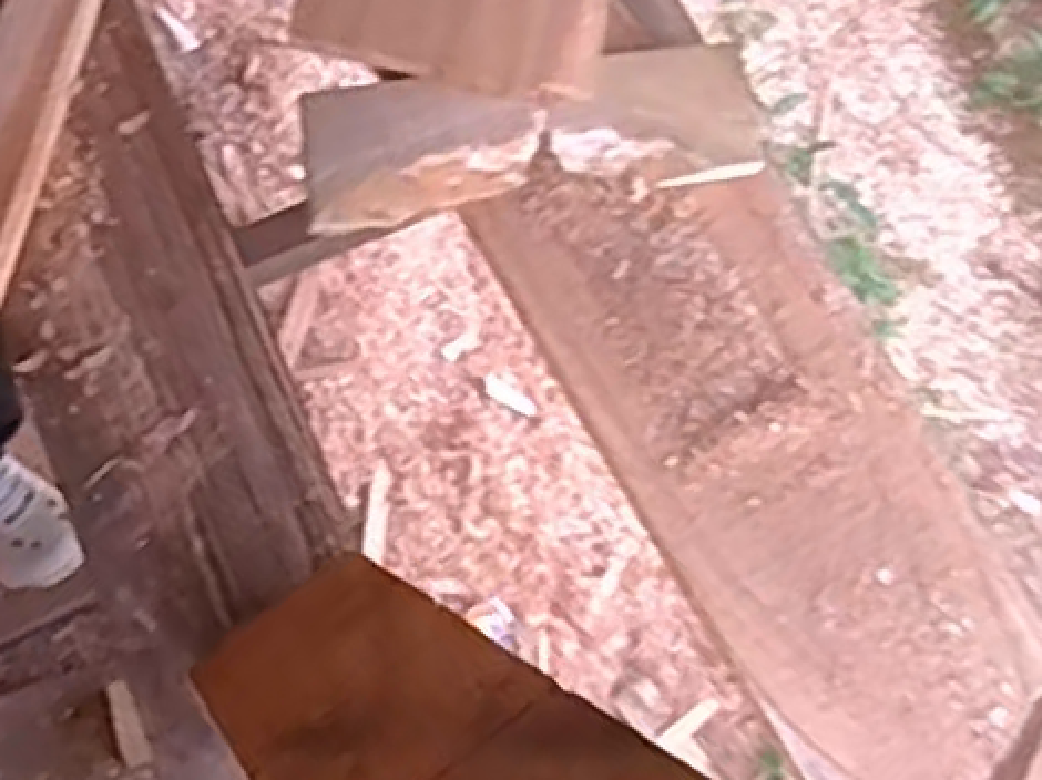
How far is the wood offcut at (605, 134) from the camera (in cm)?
83.5
